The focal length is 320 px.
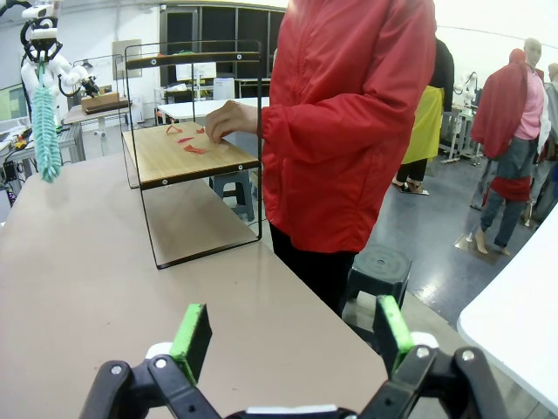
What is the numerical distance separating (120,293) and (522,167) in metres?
2.35

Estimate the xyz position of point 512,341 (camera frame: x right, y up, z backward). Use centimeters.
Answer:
(36.6, -19.4, -36.8)

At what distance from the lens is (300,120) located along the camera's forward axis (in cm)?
48.3

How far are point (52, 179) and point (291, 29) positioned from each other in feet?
2.25

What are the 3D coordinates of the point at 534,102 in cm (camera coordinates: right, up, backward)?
(167.6, 76.2, -146.5)

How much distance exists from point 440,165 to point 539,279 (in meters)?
3.90

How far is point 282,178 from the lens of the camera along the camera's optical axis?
2.252ft

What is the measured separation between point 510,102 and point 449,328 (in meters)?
1.48

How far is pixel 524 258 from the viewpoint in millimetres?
561

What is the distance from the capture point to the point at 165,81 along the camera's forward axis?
218.08 inches

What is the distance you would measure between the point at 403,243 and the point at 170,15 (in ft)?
20.65

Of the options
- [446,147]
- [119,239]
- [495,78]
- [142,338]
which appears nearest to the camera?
[142,338]

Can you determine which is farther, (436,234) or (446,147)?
(446,147)

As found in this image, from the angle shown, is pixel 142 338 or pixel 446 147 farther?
pixel 446 147

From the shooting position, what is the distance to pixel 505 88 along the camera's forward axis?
1557 mm

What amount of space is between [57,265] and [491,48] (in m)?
6.67

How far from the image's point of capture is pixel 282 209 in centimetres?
71.0

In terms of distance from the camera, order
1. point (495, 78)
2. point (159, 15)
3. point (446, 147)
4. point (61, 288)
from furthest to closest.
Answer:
point (159, 15) > point (446, 147) > point (495, 78) > point (61, 288)

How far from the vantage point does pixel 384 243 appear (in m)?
2.17

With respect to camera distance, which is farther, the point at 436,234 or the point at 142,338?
the point at 436,234

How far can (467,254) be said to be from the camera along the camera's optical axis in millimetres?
2033

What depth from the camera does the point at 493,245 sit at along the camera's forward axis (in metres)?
2.12

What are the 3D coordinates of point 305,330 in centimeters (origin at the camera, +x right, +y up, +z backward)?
(3.6, -15.5, -41.6)
